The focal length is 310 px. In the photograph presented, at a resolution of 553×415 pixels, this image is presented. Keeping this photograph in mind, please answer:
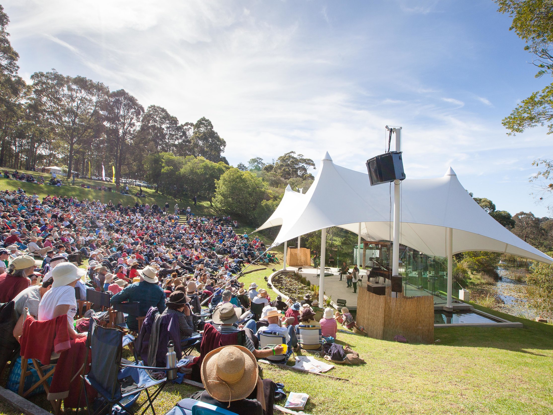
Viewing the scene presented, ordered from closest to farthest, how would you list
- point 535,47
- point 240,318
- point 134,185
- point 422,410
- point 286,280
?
point 422,410
point 240,318
point 535,47
point 286,280
point 134,185

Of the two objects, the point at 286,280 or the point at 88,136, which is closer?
the point at 286,280

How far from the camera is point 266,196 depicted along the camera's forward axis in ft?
124

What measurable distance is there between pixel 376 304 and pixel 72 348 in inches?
283

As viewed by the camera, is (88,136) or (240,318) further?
(88,136)

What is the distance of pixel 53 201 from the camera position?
2210cm

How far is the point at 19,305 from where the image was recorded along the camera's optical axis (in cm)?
326

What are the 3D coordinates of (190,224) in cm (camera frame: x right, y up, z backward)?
(-676, -134, -2481)

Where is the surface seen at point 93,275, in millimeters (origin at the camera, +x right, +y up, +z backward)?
(-5060, -1877, -8786)

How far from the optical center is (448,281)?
1177 centimetres

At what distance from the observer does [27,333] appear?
2959mm

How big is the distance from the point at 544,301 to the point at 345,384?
13.8 meters

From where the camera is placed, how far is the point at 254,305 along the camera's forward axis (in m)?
7.00

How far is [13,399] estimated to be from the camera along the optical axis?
303cm

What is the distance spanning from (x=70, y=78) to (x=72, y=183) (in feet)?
38.6

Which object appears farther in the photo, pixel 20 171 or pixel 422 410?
pixel 20 171

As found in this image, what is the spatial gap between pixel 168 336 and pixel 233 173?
3347 cm

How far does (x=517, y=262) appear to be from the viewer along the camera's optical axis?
29425mm

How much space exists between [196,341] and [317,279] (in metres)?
12.5

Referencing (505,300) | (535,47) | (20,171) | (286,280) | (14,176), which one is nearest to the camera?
(535,47)

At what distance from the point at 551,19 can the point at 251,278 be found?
1426 cm

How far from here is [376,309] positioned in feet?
27.2

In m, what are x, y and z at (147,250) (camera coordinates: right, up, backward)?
(-6.04, -2.03, -14.79)
